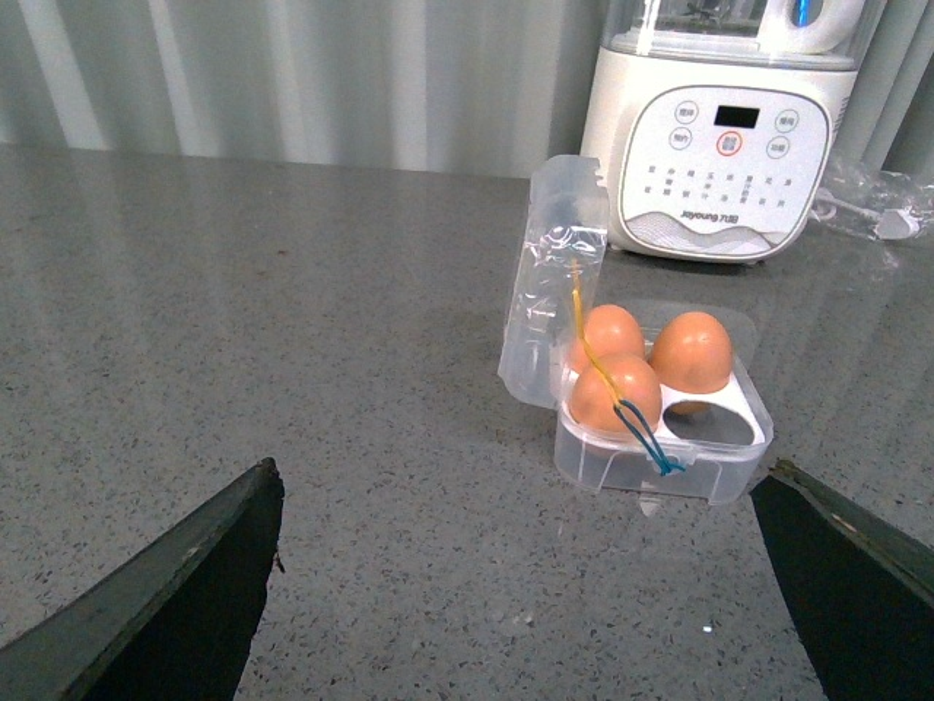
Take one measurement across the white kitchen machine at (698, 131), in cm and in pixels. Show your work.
Physical size ≈ 19.7 cm
Edge pixels: (585, 131), (835, 131)
Size in pixels = 835 - 585 = 250 px
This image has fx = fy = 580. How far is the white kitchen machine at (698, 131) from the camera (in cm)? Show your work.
Distance = focal length · physical size / size in pixels = 580 · 19.7 / 250 = 45.7 cm
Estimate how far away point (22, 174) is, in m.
0.675
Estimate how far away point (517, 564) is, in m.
0.251
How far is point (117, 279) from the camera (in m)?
0.460
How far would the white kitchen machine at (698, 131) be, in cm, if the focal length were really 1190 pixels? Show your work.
Distance = focal length · physical size / size in pixels = 1190 · 19.7 / 250 = 93.8 cm
